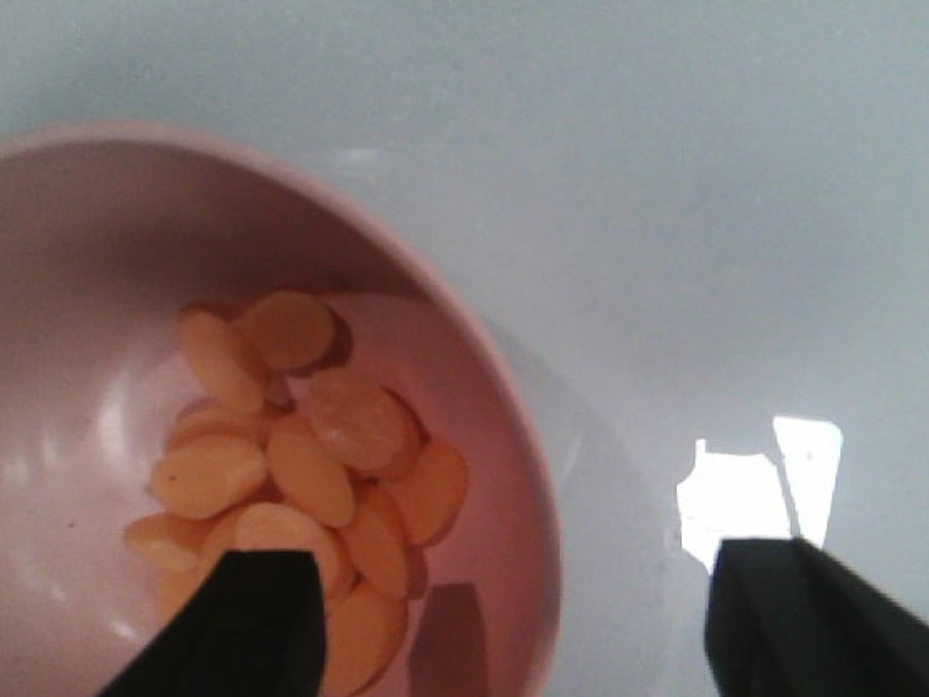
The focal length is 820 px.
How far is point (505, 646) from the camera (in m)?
0.156
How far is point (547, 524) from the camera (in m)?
0.161
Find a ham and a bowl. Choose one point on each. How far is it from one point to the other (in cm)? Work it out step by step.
Ham: at (303, 470), depth ≈ 18.0 cm
Bowl: at (67, 335), depth ≈ 16.9 cm
Gap across the image ≈ 5.4 cm
Depth gap = 18.0 - 16.9 = 1.1 cm
Distance = √(gap across the image² + depth gap²) = √(5.4² + 1.1²) = 5.5 cm
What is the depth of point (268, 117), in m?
0.181
